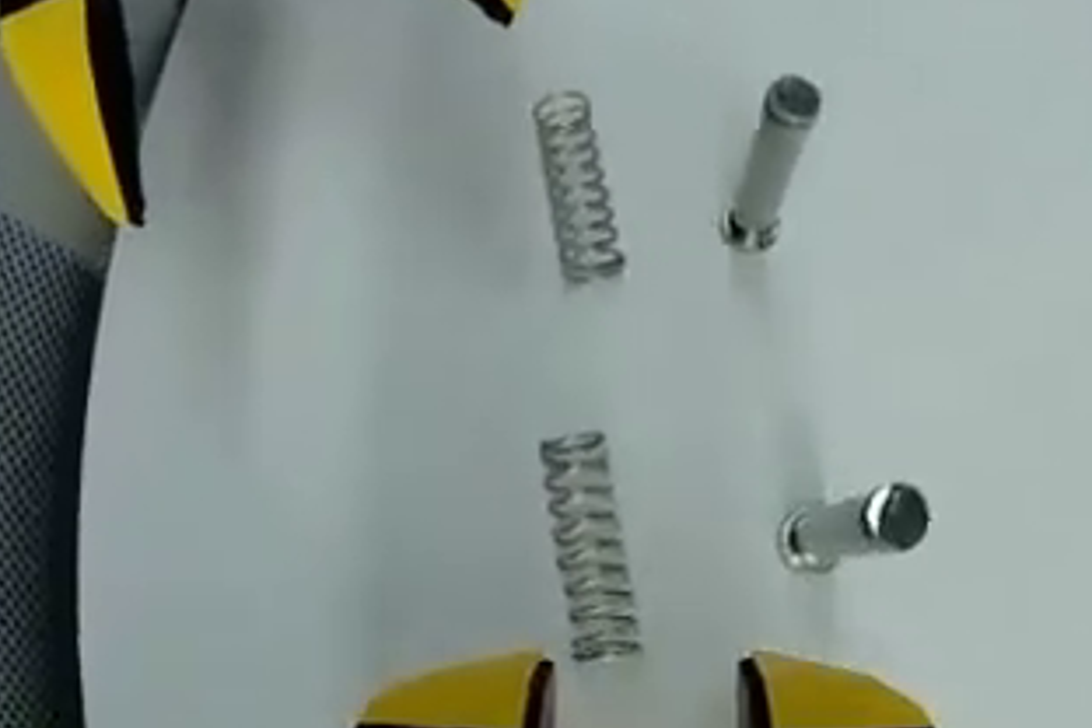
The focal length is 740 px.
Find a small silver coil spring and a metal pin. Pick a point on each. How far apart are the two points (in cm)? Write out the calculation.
Small silver coil spring: pixel (579, 477), depth ≈ 17.3 cm
Metal pin: pixel (789, 106), depth ≈ 14.0 cm
Gap across the image ≈ 9.0 cm
Depth gap = 17.3 − 14.0 = 3.3 cm
Total distance = √(gap across the image² + depth gap²) = √(9.0² + 3.3²) = 9.6 cm
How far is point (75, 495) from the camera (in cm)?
19.4
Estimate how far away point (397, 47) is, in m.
0.22
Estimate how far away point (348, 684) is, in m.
0.16
